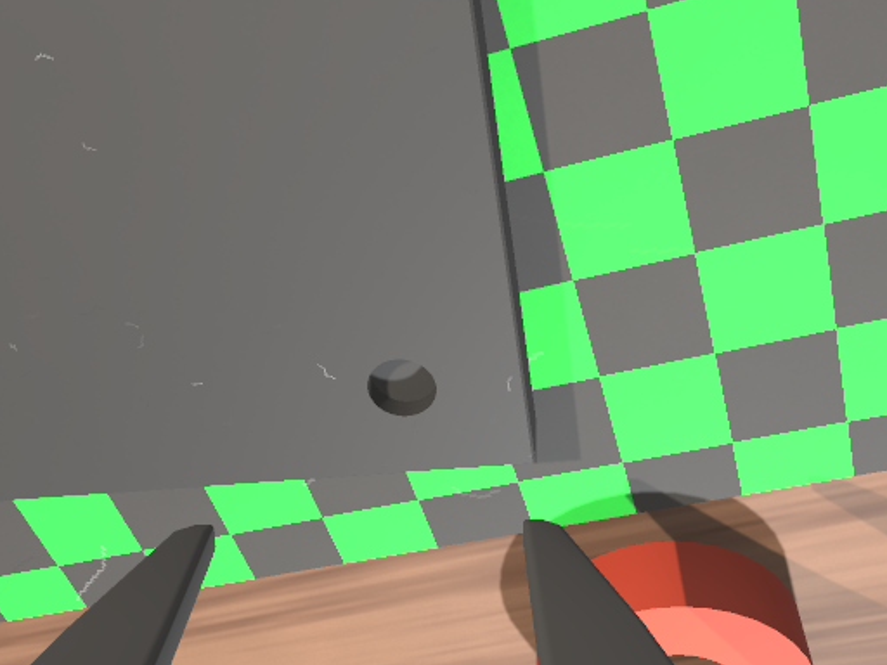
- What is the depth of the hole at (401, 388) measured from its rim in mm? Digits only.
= 5
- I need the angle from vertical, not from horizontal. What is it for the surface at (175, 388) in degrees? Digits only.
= 90
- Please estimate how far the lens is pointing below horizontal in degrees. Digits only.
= 57
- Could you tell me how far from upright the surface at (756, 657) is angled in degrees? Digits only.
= 90
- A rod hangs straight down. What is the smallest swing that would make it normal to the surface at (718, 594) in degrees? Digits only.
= 90
